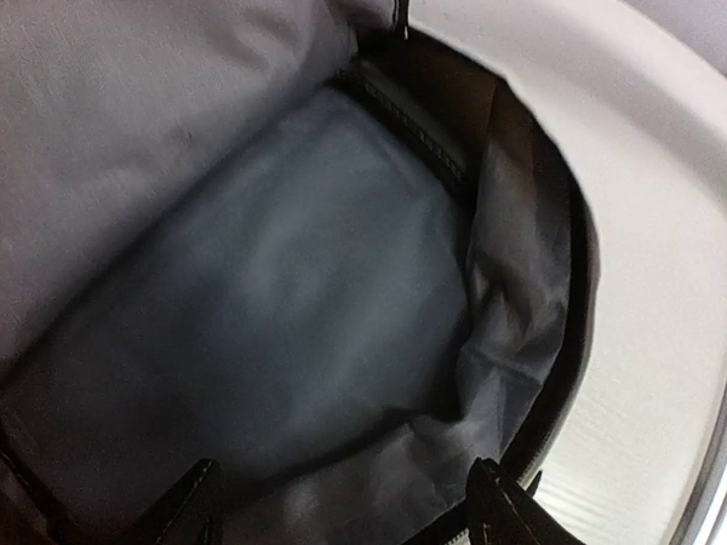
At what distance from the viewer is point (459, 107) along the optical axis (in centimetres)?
17.6

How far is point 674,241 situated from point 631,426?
113 millimetres

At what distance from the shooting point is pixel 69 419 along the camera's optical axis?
136 mm

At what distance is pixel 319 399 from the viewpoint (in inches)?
5.86

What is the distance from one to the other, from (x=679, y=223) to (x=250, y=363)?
0.253m

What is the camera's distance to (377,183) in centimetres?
17.8

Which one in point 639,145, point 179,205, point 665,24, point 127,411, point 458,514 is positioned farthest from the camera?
point 665,24

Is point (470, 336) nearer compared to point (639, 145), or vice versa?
point (470, 336)

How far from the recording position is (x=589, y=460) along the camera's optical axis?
0.161m

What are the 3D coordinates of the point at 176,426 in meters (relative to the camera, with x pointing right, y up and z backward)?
(-0.072, -0.060, -0.141)

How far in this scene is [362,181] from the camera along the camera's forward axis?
17.8 cm

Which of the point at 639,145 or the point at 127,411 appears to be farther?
the point at 639,145

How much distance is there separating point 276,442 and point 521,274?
11.0cm

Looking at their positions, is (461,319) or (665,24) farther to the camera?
(665,24)

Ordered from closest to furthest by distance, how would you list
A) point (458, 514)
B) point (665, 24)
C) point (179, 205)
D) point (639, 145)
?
point (458, 514), point (179, 205), point (639, 145), point (665, 24)

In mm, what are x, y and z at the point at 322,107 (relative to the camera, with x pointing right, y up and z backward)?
(-19, 80, -189)

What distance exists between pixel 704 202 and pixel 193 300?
0.310 meters

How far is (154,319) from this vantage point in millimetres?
153

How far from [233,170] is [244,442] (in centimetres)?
11.4

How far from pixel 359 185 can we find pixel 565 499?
0.566ft

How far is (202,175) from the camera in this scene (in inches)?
6.47

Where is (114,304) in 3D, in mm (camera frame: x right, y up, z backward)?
(-105, -14, -153)

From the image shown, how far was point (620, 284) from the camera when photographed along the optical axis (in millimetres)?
189
